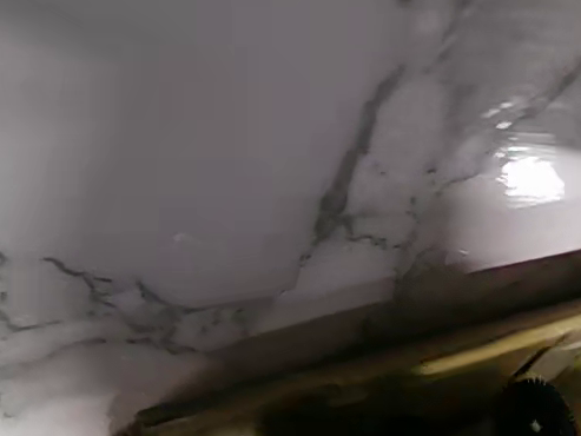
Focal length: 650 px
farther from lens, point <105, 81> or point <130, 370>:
point <130, 370>
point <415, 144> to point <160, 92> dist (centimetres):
3.8
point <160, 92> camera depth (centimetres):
7.2
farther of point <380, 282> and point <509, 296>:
point <509, 296>
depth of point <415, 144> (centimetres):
9.4
